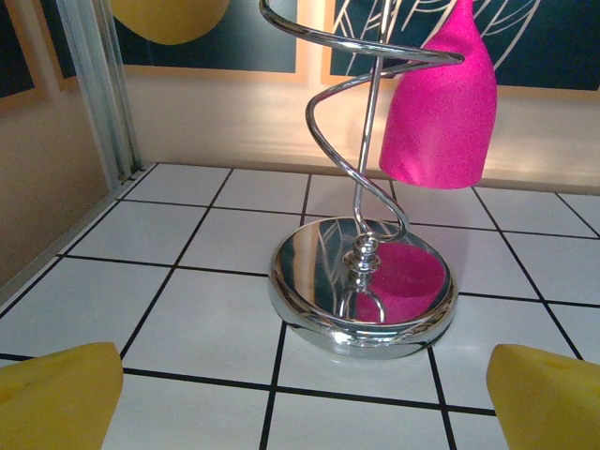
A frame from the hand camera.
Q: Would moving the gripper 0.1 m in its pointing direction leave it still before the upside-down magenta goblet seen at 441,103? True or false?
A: true
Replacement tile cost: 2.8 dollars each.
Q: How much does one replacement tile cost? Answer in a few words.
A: 2.8 dollars
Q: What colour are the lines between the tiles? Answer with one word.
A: Black
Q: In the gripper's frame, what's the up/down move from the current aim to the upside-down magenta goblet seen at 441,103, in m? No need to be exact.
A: up by 0.04 m
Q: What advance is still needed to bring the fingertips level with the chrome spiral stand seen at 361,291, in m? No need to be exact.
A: 0.15 m
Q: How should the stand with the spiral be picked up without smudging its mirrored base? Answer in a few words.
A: Grip the upright pole gently
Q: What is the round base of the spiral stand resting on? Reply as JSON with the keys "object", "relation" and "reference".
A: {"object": "round base", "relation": "on", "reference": "tiled surface"}
